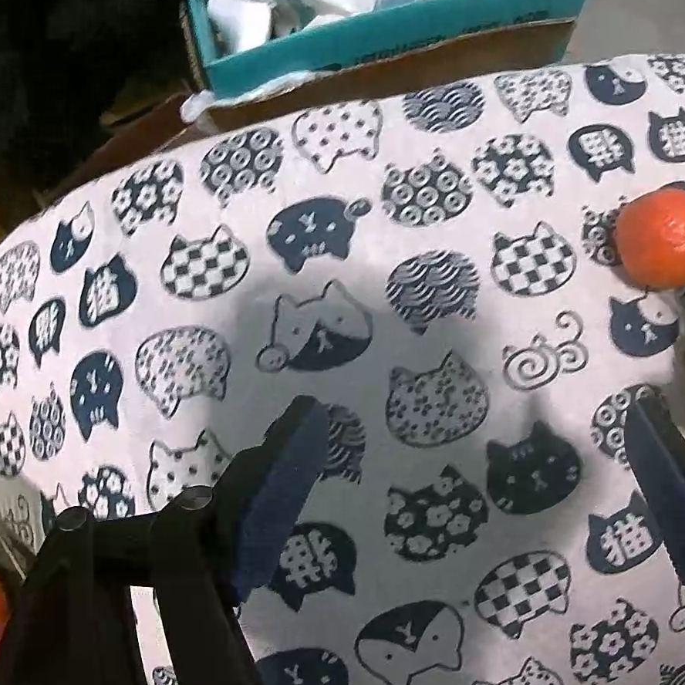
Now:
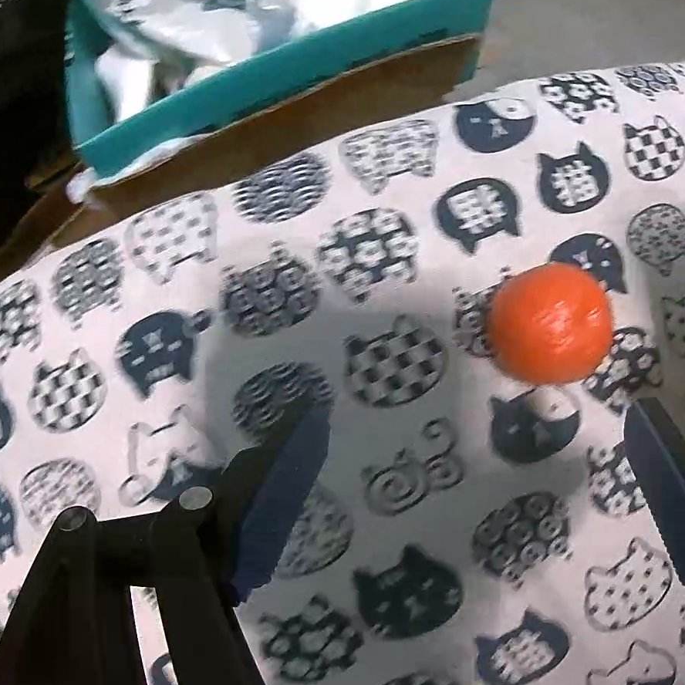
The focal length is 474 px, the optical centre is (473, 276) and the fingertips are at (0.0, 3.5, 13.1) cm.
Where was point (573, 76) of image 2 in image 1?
[673, 56]
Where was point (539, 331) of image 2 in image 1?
[664, 233]
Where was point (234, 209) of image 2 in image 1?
[401, 117]
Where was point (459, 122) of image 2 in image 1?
[588, 77]
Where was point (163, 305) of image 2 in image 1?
[323, 191]
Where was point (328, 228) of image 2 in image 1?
[481, 144]
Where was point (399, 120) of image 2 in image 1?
[541, 69]
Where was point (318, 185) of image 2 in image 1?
[473, 108]
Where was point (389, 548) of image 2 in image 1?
[521, 422]
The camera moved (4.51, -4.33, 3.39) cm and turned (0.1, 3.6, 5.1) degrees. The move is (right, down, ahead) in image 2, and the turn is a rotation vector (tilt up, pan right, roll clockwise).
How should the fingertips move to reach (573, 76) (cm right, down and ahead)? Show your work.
Same point in image 1: (673, 56)
Lens distortion: too large to triangulate
Depth: about 23.6 cm
Right of the camera: about 5.4 cm
Down from the camera: about -10.8 cm
Offset = (right, down, depth) - fingertips = (5.4, -10.8, 23.6) - (0.0, 3.5, 13.1) = (5.4, -14.3, 10.5) cm
Would closing now pinch that exact spot? no
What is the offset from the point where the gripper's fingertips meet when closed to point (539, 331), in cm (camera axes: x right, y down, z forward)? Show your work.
Same point in image 1: (664, 233)
Lens distortion: small
With the camera's turn undone = (664, 233) rotated by (-0.1, -3.6, -5.1) degrees = (626, 220)
Disparity in y = 220 - 331 = -111 px
Pixels from centre = 220 - 276 = -56 px
Depth = (focal length * move down - pixels from centre * move ahead) / disparity = (474 * (-4.33) - (-56) * 3.39) / (-111) = (-2052.42 - (-189.84)) / (-111) = -1862.58 / (-111) = 16.8 cm
Right of the camera = (x - centre x) * depth / focal length = (539 - 473) * 16.8 / 474 = 2.3 cm
Down from the camera = (y - centre y) * depth / focal length = (331 - 276) * 16.8 / 474 = 1.9 cm
Offset = (right, down, depth) - fingertips = (2.3, 1.9, 16.8) - (0.0, 3.5, 13.1) = (2.3, -1.6, 3.7) cm
Would closing now pinch that exact spot? no
